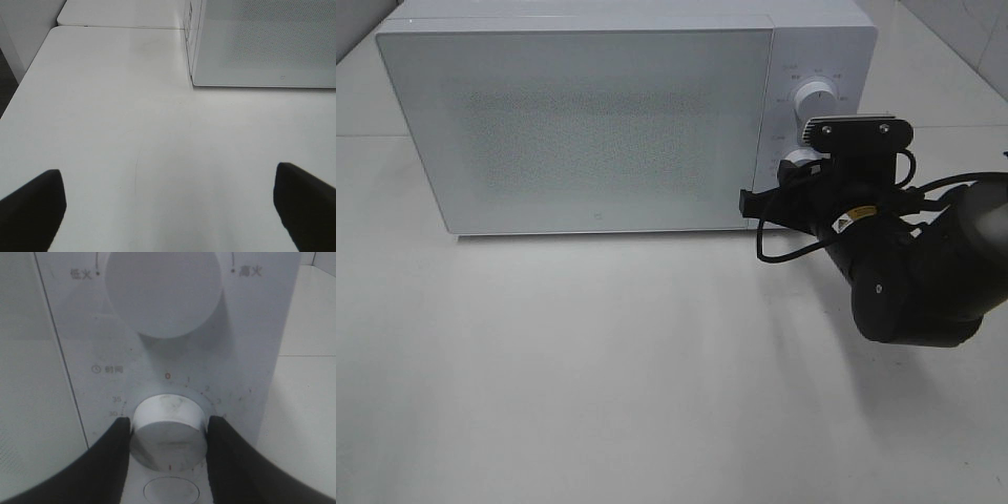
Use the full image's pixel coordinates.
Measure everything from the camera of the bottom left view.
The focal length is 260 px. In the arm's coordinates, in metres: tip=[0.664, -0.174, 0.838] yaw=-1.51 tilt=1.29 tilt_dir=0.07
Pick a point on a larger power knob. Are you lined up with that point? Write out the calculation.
Larger power knob: at (164, 291)
Spot straight below the gripper: (168, 435)
Gap right in the image ≈ -0.002 m
Gap up in the image ≈ 0.004 m
Image right, in the arm's axes = (cos(yaw), sin(yaw)) = (cos(-1.51), sin(-1.51)) = (0.061, -0.998)
Image up, in the arm's axes = (-sin(yaw), cos(yaw)) = (0.998, 0.061)
Move = gap right × image right + gap up × image up = -0.002 × (0.061, -0.998) + 0.004 × (0.998, 0.061) = (0.004, 0.002) m
New position = tip + move = (0.664, -0.174) + (0.004, 0.002) = (0.668, -0.172) m
Length of the move = √(0.004² + 0.002²) = 0.004 m
Lined up (within 0.02 m)? 0.004 < 0.02, so yes
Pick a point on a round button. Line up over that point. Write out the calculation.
Round button: at (170, 493)
Spot straight below the gripper: (168, 435)
Gap right in the image ≈ 0.002 m
Gap up in the image ≈ 0.009 m, after correcting for the viewing angle (in raw pixels, the point is below the landing spot)
Image right, in the arm's axes = (cos(yaw), sin(yaw)) = (cos(-1.51), sin(-1.51)) = (0.061, -0.998)
Image up, in the arm's axes = (-sin(yaw), cos(yaw)) = (0.998, 0.061)
Move = gap right × image right + gap up × image up = 0.002 × (0.061, -0.998) + 0.009 × (0.998, 0.061) = (0.009, -0.001) m
New position = tip + move = (0.664, -0.174) + (0.009, -0.001) = (0.673, -0.175) m
Length of the move = √(0.009² + (-0.001)²) = 0.009 m
Lined up to begin with (within 0.02 m)? 0.009 < 0.02, so yes
